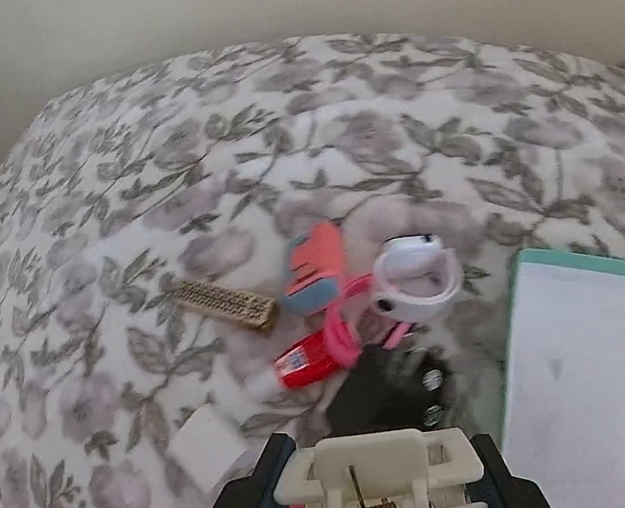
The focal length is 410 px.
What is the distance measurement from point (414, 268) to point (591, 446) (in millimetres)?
157

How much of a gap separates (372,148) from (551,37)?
290mm

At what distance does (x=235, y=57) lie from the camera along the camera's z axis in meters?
0.50

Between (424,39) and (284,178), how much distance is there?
0.25 metres

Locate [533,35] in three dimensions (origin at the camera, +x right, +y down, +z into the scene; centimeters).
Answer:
(24.4, -27.9, 39.3)

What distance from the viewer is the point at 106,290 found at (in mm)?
343

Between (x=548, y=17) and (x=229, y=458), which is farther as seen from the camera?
(x=548, y=17)

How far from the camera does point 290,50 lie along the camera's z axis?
469 millimetres

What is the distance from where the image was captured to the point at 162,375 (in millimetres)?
281

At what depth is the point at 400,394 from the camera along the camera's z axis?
0.579 ft

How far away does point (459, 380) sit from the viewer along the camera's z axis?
0.22 m

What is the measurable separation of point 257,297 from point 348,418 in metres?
0.11

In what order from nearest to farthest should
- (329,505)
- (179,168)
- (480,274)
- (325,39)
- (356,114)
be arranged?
1. (329,505)
2. (480,274)
3. (356,114)
4. (179,168)
5. (325,39)

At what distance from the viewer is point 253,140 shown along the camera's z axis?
384mm

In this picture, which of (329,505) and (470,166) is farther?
(470,166)

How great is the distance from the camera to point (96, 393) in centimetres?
29.0

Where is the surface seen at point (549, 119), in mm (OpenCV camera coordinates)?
(204, -132, 314)

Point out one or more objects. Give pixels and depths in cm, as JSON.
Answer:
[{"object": "bed", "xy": [312, 114], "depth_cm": 37.6}, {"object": "black comb", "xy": [393, 390], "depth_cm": 17.6}, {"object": "white card", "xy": [203, 446], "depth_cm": 21.8}, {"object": "red tube", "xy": [304, 363], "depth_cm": 23.7}, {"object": "tan comb-like bar", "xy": [228, 304], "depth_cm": 27.7}]
